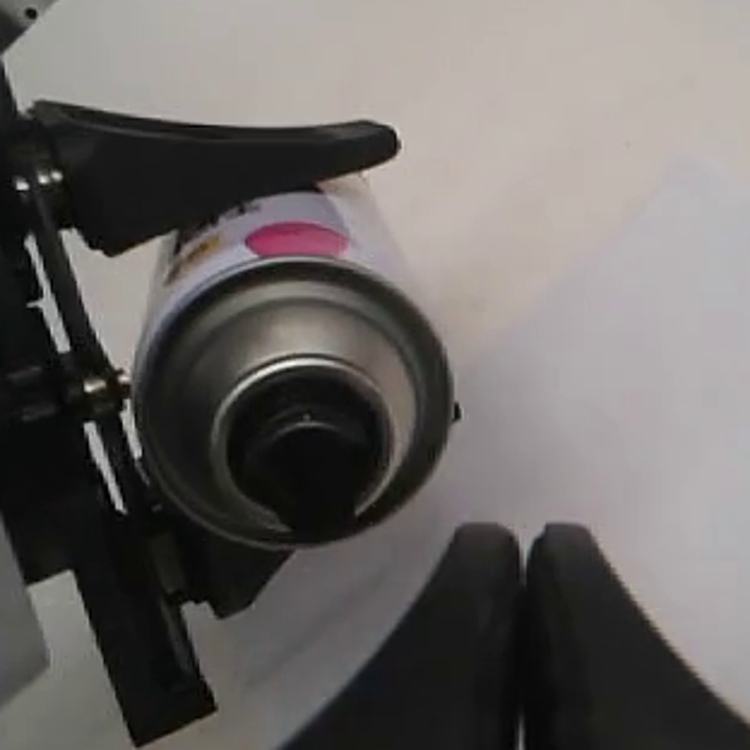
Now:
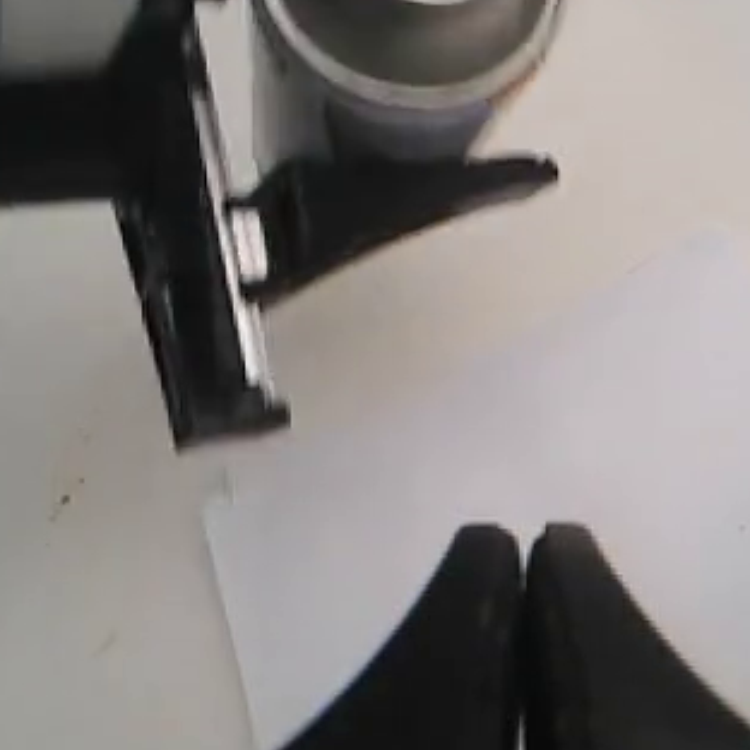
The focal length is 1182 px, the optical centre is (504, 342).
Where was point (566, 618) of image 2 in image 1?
on the gripper
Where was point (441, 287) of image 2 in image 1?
[426, 294]
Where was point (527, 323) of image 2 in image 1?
[512, 308]
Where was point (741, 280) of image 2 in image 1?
[727, 200]
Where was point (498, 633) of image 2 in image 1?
on the gripper
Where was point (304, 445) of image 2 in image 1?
hidden
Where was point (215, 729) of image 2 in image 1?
out of view
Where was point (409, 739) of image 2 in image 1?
on the gripper
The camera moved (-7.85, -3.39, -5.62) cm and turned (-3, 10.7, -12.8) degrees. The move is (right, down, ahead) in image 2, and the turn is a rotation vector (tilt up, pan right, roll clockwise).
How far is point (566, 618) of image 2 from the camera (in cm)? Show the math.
Same point in image 1: it moves with the camera, so can't triangulate
Depth by eye ≈ 9.5 cm
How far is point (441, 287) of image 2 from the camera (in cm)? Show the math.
Same point in image 1: (426, 294)
Lens distortion: small
Corrected for the turn = (426, 294) rotated by (3, -10.7, 12.8) degrees = (220, 188)
Parallax in x = 220 − 441 = -221 px
Pixels from centre = 220 − 504 = -284 px
Depth = (focal length × move right − pixels from centre × move ahead) ÷ parallax = (1182 × (-7.85) − (-284) × (-5.62)) ÷ (-221) = (-9278.7 − 1596.08) ÷ (-221) = -10874.78 ÷ (-221) = 49.2 cm
